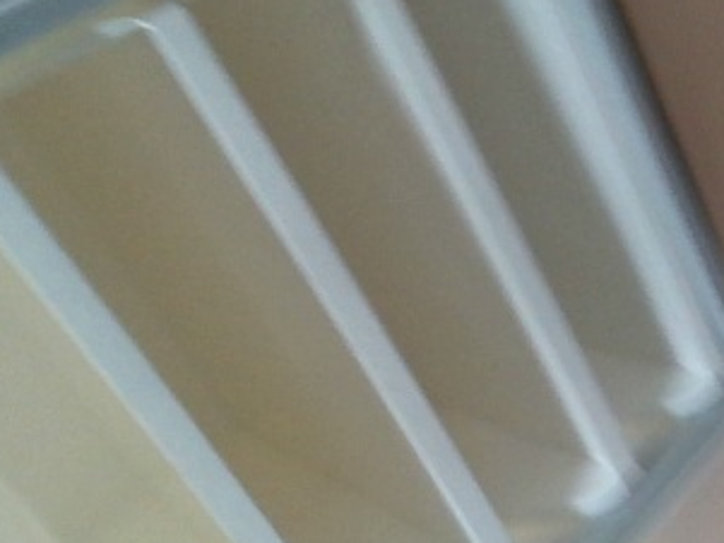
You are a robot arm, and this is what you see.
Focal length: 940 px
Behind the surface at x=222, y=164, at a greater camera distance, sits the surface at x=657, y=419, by 103 millimeters.
